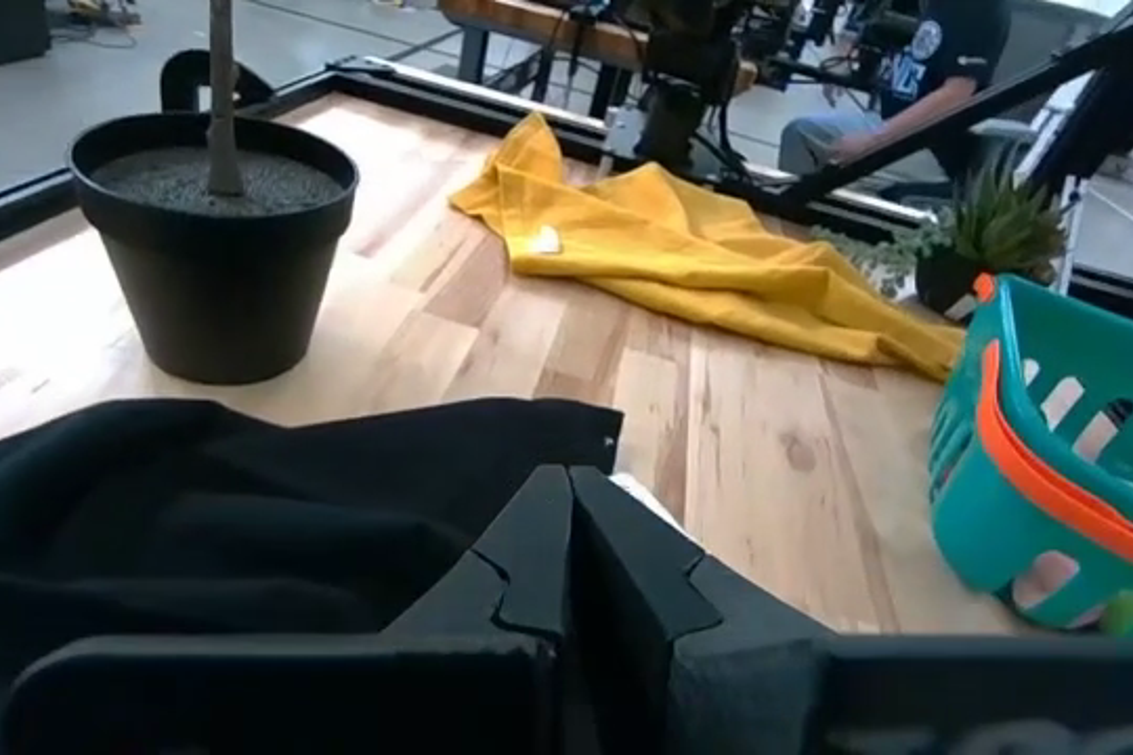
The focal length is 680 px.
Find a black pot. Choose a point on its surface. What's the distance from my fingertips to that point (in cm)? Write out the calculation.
Where the fingertips would meet: at (579, 502), depth ~ 11.0 cm
Black pot: at (947, 273), depth ~ 56.7 cm
Ahead = object depth - fingertip depth = 56.7 - 11.0 = 45.7 cm
Right of the fingertips ~ 35.2 cm
Down from the fingertips ~ -11.1 cm
Total distance = sqrt(ahead**2 + right**2 + down**2) = sqrt(45.7**2 + 35.2**2 + (-11.1)**2) = 58.7 cm
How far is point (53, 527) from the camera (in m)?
0.21
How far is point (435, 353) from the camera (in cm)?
39.2
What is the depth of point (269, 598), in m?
0.21
